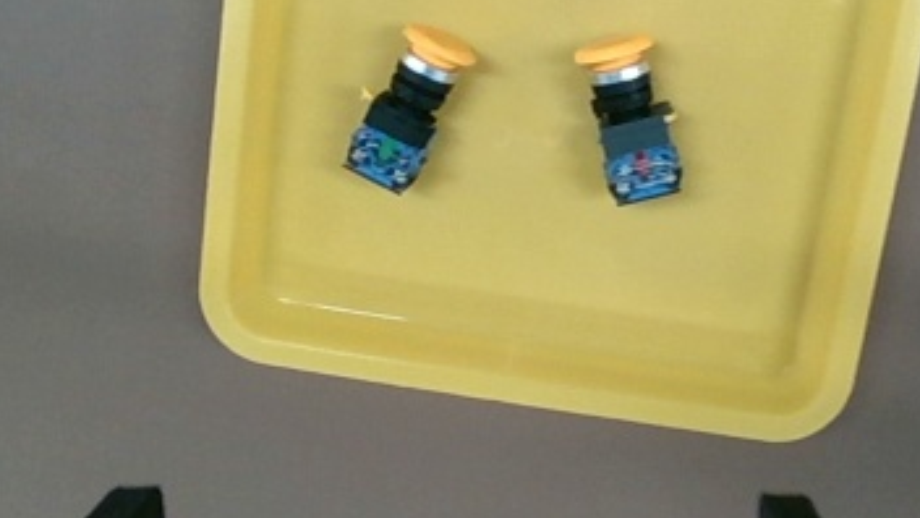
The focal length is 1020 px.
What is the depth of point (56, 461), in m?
0.560
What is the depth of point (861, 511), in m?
0.543
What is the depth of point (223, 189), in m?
0.497
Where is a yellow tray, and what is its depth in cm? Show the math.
Pixel: (563, 304)
Edge pixels: (215, 87), (895, 188)
Size in pixels = sqrt((895 - 215)^2 + (188 - 87)^2) = 687 px
Physical size: about 33.3 cm
Depth = focal length * physical size / size in pixels = 1020 * 33.3 / 687 = 49.4 cm
